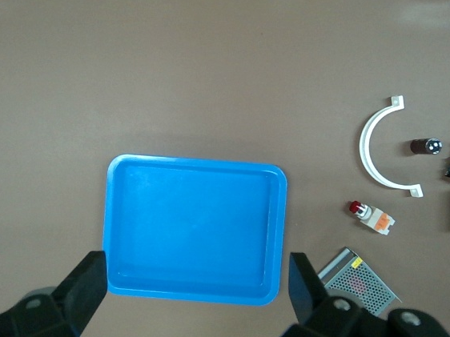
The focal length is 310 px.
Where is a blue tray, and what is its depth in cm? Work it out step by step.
Position in the image: (194, 226)
Endpoints: (105, 223), (283, 236)
Apparent size = sqrt((283 - 105)^2 + (236 - 223)^2) = 178 px
Real size: about 33.4 cm
Depth = focal length * real size / apparent size = 310 * 33.4 / 178 = 58.2 cm
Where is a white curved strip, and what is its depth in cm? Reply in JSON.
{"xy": [396, 101], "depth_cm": 59.0}
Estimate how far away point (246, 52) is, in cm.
60.3
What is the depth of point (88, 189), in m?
0.601
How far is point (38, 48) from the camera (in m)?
0.600
